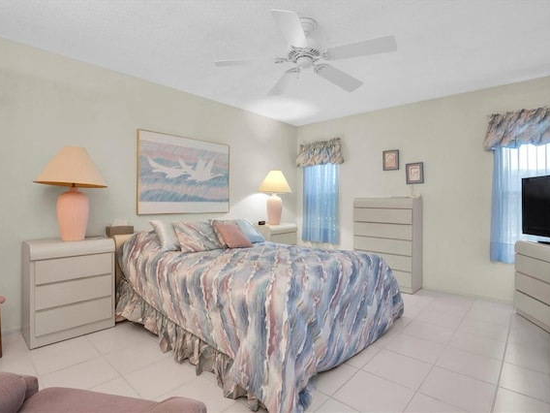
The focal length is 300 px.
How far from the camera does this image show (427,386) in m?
1.84

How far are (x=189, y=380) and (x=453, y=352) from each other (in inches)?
76.4

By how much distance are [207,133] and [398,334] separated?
3177mm

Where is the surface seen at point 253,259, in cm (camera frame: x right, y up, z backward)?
(-18, -44, -249)

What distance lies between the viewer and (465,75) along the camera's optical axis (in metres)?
3.10

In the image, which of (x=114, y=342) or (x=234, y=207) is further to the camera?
(x=234, y=207)

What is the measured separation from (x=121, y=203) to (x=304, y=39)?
2447mm

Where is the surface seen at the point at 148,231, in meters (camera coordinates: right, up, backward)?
(-1.33, -0.26, -3.16)

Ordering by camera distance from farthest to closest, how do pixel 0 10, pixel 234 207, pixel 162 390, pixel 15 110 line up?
pixel 234 207 → pixel 15 110 → pixel 0 10 → pixel 162 390

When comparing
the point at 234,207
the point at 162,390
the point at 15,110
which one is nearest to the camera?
the point at 162,390

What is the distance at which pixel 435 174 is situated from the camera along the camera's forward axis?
3831 millimetres

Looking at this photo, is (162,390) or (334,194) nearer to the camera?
(162,390)

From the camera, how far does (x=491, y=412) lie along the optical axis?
5.24ft

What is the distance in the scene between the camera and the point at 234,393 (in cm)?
172

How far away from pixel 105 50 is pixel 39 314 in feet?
7.48

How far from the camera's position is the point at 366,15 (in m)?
2.13

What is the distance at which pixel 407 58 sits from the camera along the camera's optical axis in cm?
274

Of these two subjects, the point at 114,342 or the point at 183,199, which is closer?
the point at 114,342

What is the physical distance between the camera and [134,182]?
10.8 ft

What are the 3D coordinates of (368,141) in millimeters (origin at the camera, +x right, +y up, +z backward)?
(1404, 981, -4433)

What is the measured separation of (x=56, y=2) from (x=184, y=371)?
2654 millimetres

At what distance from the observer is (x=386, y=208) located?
152 inches

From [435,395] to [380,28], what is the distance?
255 centimetres
